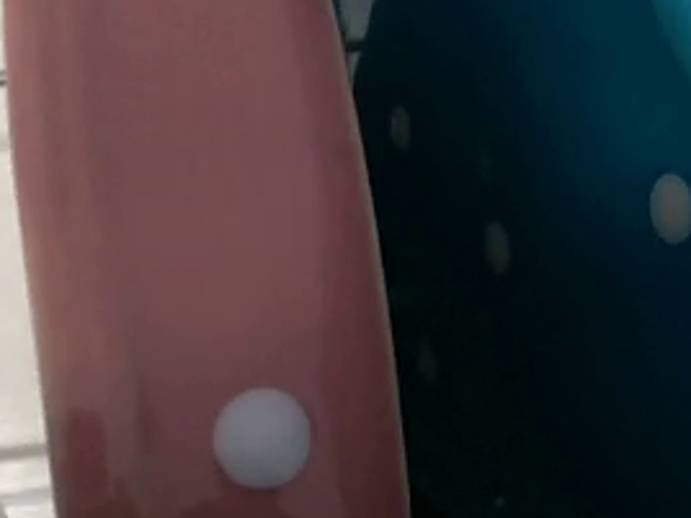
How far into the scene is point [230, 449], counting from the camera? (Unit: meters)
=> 0.070 m
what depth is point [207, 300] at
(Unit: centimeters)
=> 7.2 cm
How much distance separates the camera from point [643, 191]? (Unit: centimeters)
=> 10.2 cm
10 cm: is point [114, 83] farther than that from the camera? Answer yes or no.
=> no
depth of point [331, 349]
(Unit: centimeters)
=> 7.4 cm
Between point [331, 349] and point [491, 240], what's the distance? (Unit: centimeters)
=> 6.4 cm
